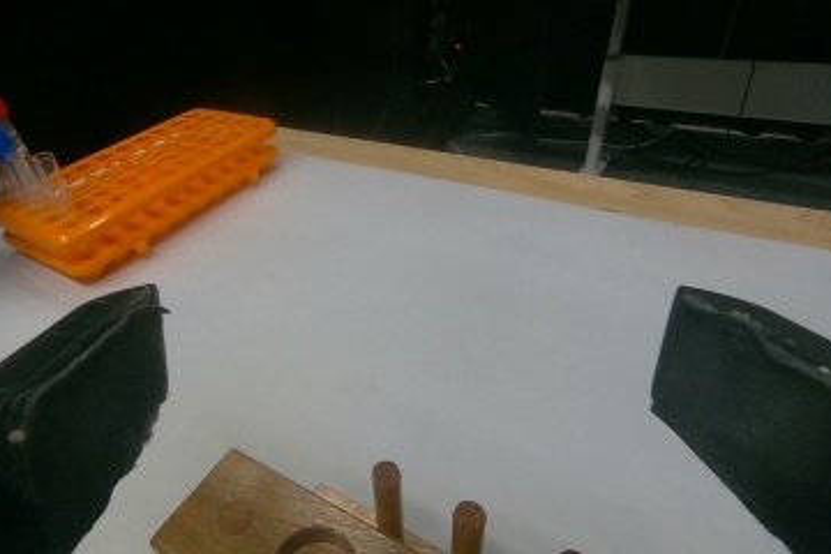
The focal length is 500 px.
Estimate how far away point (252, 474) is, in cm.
15.3
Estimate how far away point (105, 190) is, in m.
0.414
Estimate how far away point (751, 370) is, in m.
0.070
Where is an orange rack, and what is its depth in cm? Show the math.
Pixel: (162, 176)
Opposite edges: (20, 251), (273, 132)
Apparent size = √((273 − 20)² + (251 − 132)²) = 280 px
Physical size ≈ 24.3 cm
Distance = focal length × physical size ÷ apparent size = 500 × 24.3 ÷ 280 = 43.4 cm
